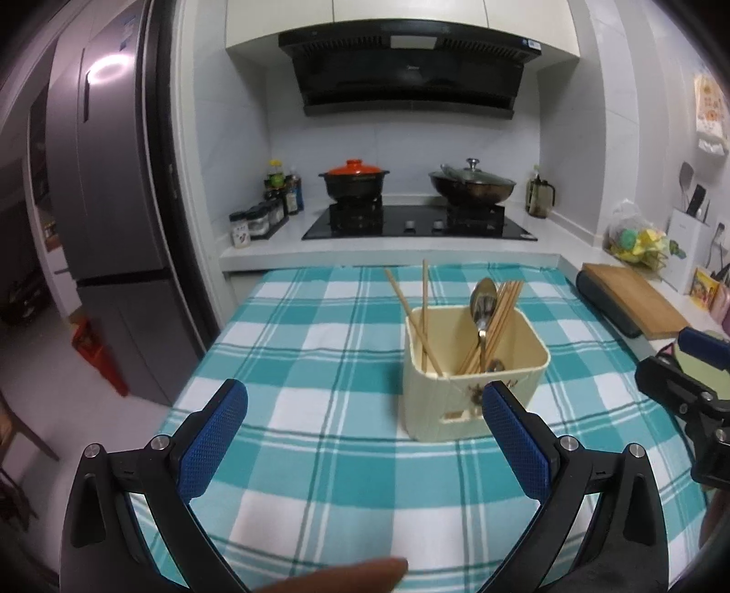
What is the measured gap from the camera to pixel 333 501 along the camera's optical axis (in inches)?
10.12

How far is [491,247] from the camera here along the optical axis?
0.726 metres

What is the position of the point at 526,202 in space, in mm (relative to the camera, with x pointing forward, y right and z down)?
(1118, 779, -475)

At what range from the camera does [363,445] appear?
322mm

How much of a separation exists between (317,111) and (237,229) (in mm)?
636

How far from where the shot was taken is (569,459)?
0.177 ft

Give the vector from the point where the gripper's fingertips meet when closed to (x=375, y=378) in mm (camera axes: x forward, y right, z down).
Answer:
(292, 19, 82)

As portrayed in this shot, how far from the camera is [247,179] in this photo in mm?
910

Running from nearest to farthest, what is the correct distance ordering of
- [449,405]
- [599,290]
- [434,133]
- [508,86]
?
[449,405], [599,290], [508,86], [434,133]

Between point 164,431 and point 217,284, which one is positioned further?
point 217,284

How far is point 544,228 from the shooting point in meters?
0.891

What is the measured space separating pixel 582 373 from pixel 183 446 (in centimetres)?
53.9

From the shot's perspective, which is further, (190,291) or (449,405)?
(190,291)

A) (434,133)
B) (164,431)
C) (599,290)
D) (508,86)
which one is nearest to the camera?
(164,431)

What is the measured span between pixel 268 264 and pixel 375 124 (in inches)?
30.42

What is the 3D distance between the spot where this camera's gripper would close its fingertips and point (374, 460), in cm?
23.3

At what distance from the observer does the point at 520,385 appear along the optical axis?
259mm

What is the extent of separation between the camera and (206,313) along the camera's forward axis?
79.5 centimetres

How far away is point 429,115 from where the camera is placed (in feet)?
3.246

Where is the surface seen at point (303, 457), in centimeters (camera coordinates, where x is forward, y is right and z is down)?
(30.7, -7.4, 19.3)

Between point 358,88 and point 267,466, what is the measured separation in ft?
3.799

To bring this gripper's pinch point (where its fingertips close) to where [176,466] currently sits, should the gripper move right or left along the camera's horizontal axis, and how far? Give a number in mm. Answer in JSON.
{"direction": "left", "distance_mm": 52}

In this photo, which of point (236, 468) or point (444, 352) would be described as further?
point (444, 352)

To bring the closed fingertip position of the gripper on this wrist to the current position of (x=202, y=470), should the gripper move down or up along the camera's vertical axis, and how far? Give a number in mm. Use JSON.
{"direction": "down", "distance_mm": 19}

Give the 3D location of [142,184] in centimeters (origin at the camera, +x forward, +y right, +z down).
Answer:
(59.6, -66.2, -35.1)

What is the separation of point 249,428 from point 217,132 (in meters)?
0.833

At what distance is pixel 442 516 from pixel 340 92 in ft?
4.092
